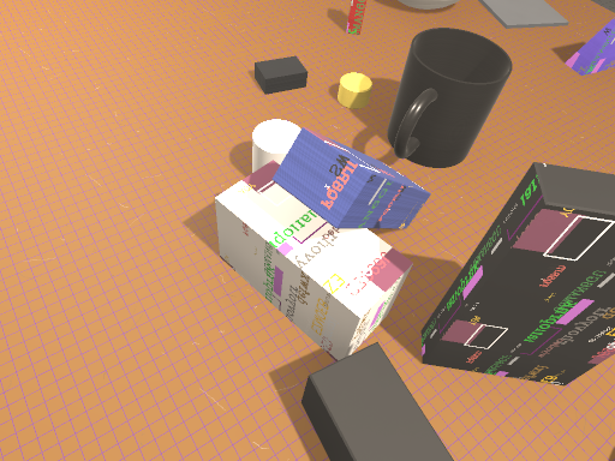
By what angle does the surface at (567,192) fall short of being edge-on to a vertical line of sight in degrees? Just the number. 90
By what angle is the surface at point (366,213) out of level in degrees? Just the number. 90
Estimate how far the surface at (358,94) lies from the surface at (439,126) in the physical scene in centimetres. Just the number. 9
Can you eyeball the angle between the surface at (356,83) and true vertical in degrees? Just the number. 89
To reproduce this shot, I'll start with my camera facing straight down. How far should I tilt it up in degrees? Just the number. 38
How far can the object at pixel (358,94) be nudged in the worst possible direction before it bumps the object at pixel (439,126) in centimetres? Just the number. 3
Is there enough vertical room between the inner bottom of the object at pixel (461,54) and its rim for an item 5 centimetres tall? Yes
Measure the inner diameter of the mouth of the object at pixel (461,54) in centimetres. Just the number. 8
